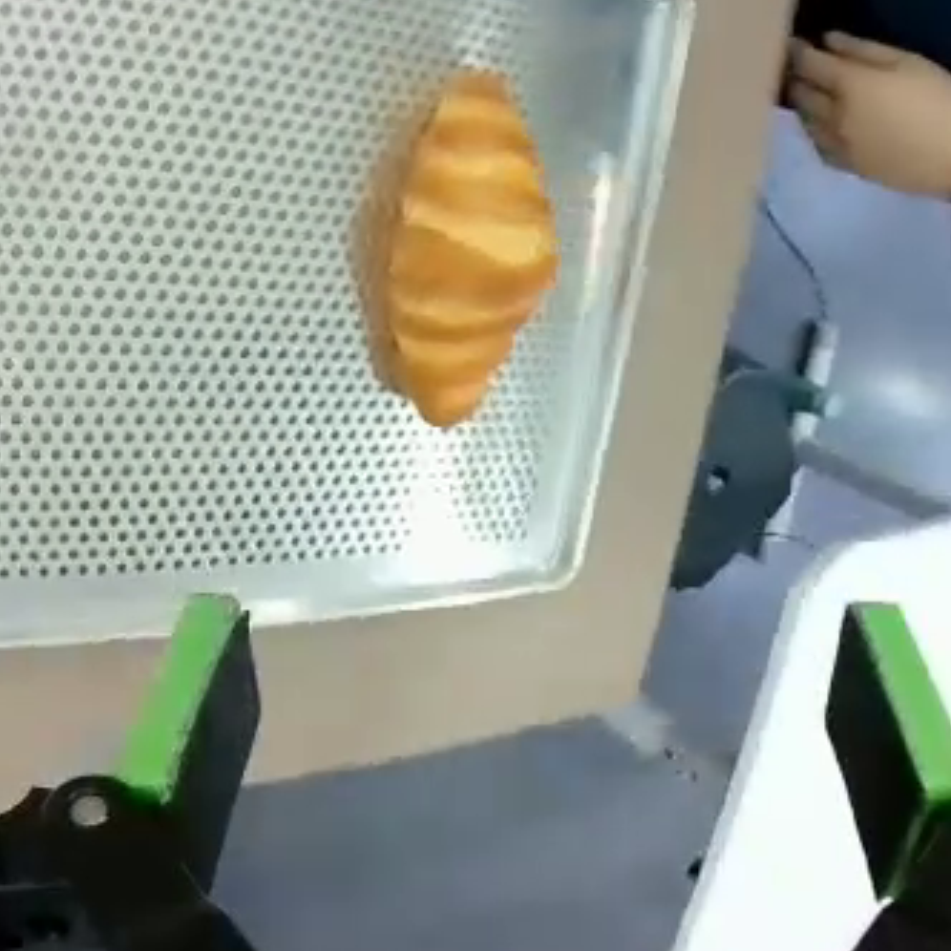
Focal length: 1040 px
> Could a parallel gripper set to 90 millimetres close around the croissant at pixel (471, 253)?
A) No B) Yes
B
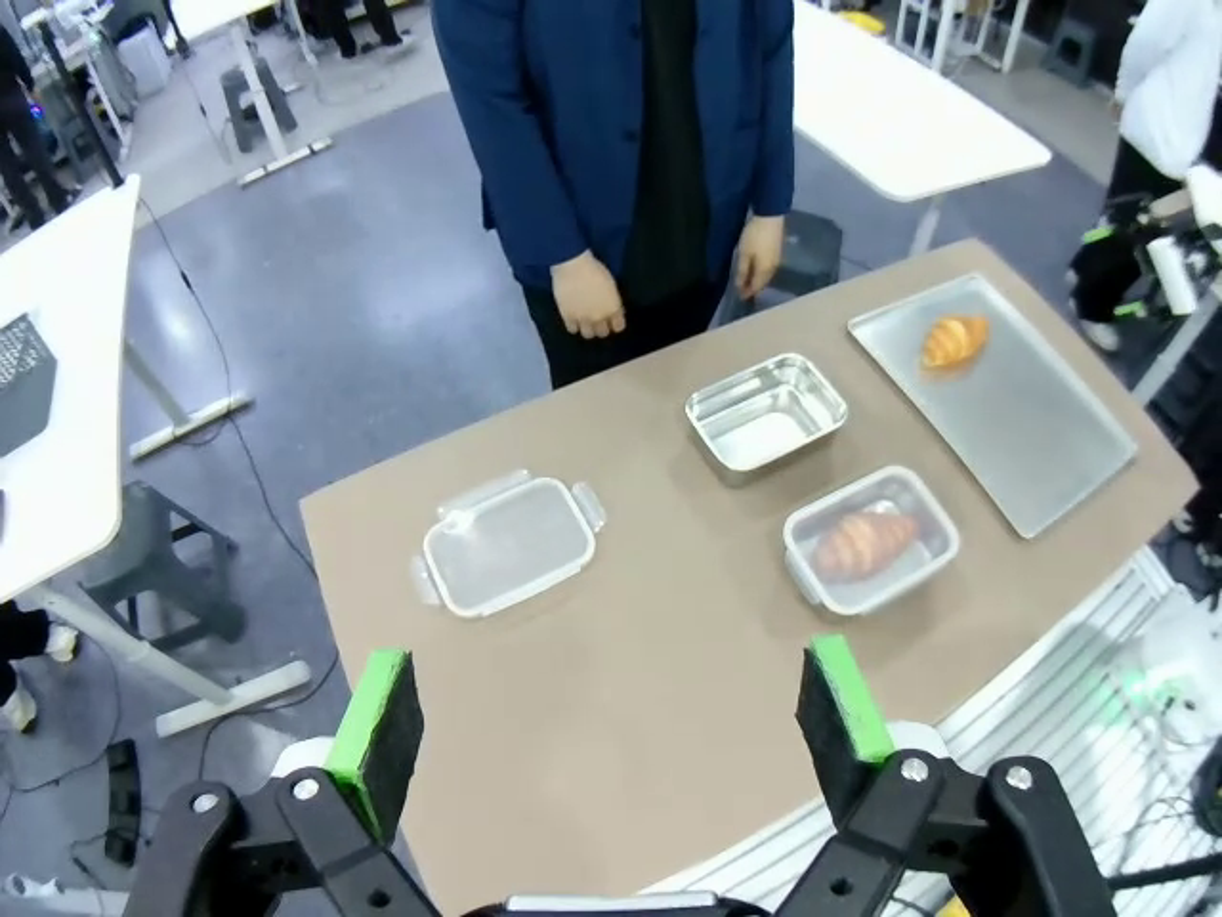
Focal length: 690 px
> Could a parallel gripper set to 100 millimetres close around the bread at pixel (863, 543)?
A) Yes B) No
A
